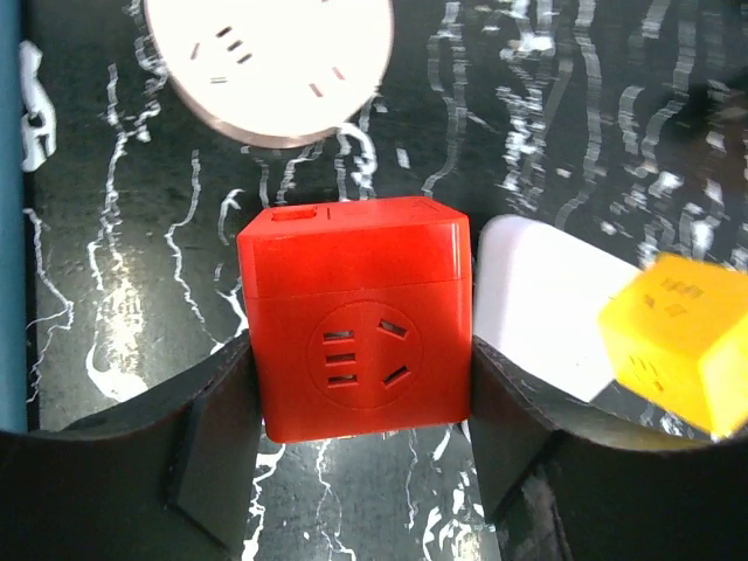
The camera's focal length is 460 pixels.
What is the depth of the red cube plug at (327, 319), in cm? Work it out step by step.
True size ~ 5.7 cm
Edge pixels: (250, 328), (470, 304)
Apparent size = sqrt((470 - 250)**2 + (328 - 304)**2) = 221 px
Depth = focal length * true size / apparent size = 460 * 5.7 / 221 = 11.9 cm
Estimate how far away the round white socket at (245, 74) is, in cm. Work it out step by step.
True size ~ 9.0 cm
Edge pixels: (170, 74), (383, 74)
Apparent size = 383 - 170 = 213 px
Depth = focal length * true size / apparent size = 460 * 9.0 / 213 = 19.4 cm
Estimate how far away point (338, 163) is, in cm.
23.3
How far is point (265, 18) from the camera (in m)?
0.189
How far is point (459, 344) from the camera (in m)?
0.122
